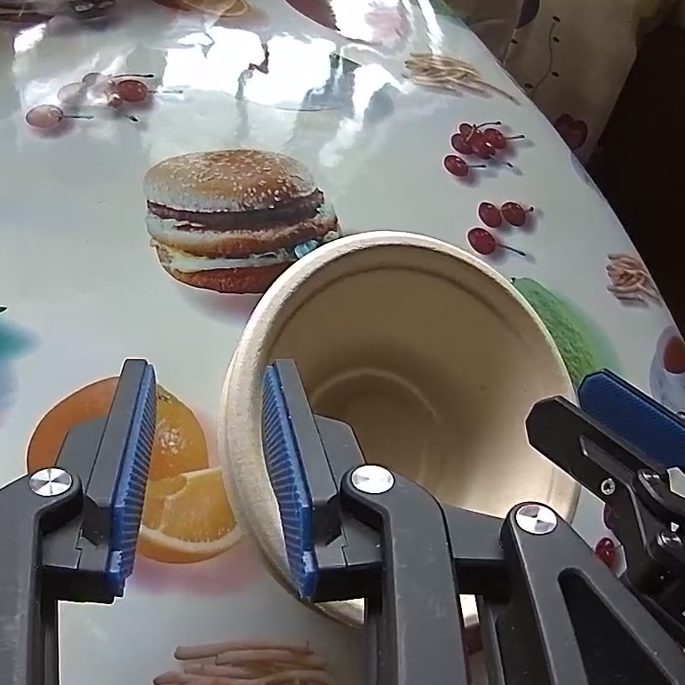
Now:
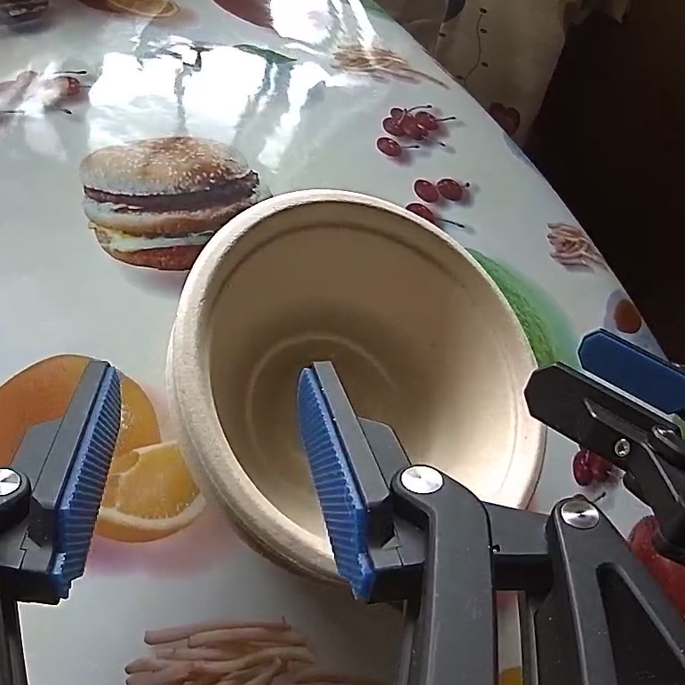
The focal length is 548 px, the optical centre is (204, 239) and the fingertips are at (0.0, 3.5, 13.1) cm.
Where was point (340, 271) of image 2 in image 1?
[400, 312]
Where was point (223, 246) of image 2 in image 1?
[289, 286]
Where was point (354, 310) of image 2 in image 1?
[410, 349]
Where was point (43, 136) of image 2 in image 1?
[107, 144]
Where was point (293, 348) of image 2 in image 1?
[346, 383]
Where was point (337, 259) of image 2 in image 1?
[398, 300]
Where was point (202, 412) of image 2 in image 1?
[247, 441]
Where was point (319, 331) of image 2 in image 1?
[373, 368]
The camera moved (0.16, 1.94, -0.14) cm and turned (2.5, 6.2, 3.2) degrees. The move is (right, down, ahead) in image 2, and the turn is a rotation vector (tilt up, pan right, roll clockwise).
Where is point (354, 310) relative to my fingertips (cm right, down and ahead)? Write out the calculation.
Match in image 1: (410, 349)
Lens distortion: too large to triangulate
Estimated depth: about 18.8 cm
Right of the camera: about 5.3 cm
Down from the camera: about 2.5 cm
Offset = (right, down, depth) - fingertips = (5.3, 2.5, 18.8) - (0.0, 3.5, 13.1) = (5.3, -1.0, 5.7) cm
Would the fingertips close on that exact spot? no
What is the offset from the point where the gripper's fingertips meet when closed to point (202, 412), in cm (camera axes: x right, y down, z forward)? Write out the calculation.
Match in image 1: (247, 441)
Lens distortion: too large to triangulate
Estimated depth: about 13.0 cm
Right of the camera: about -0.1 cm
Down from the camera: about 4.3 cm
Offset = (right, down, depth) - fingertips = (-0.1, 4.3, 13.0) - (0.0, 3.5, 13.1) = (-0.1, 0.8, -0.1) cm
Would the fingertips close on that exact spot? yes
